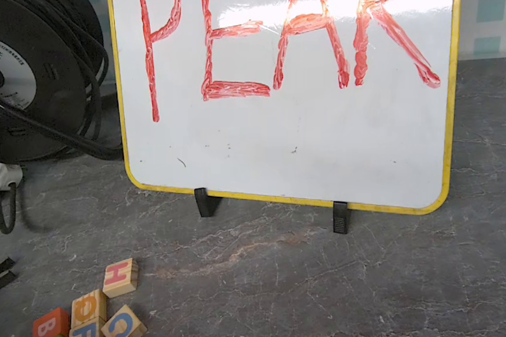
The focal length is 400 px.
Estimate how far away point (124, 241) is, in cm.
46.0
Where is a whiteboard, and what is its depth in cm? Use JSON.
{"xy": [321, 128], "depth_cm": 37.6}
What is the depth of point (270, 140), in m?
0.398
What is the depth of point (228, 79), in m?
0.402
